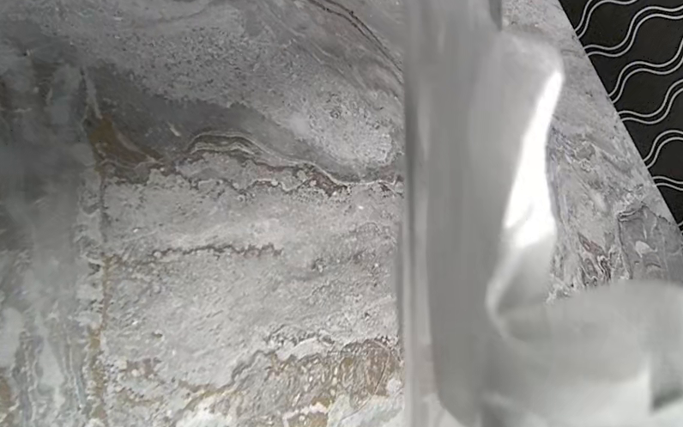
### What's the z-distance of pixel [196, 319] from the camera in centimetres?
Roughly 26 cm.

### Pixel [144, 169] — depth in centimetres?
The camera is 26 cm from pixel [144, 169].

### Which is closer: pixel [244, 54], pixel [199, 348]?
Pixel [199, 348] is nearer.

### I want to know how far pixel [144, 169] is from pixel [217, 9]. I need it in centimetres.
It comes to 9 cm.

